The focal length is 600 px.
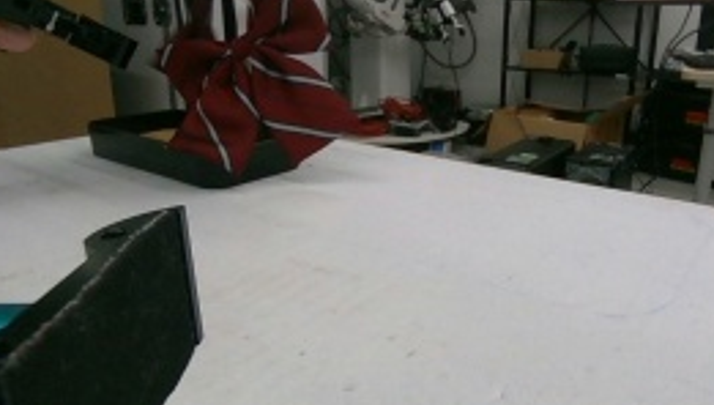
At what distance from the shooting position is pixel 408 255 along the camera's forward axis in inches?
13.37

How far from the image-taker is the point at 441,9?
10.189ft

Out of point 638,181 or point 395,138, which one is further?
point 395,138

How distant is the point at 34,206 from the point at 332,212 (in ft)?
0.694

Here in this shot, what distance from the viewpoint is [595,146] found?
193.1 centimetres

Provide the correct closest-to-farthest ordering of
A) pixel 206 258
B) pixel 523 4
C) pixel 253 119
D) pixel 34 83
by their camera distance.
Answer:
pixel 206 258 → pixel 253 119 → pixel 34 83 → pixel 523 4

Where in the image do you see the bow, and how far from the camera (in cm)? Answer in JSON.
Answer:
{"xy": [250, 83], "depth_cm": 45.6}

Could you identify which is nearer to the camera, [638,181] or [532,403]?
[532,403]

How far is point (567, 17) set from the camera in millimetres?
3265

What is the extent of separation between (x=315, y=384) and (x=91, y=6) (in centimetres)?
196.8

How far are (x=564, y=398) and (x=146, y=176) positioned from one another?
400 millimetres

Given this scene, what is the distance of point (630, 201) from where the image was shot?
0.424 metres

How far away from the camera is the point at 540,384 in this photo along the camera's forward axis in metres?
0.221

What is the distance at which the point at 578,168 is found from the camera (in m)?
1.756

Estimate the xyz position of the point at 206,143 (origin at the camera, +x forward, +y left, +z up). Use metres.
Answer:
(0.456, 0.111, 0.044)

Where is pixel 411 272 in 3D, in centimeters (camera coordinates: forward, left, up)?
(32.1, -3.0, -3.8)

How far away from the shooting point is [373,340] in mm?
257

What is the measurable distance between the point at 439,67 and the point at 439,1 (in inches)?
21.33
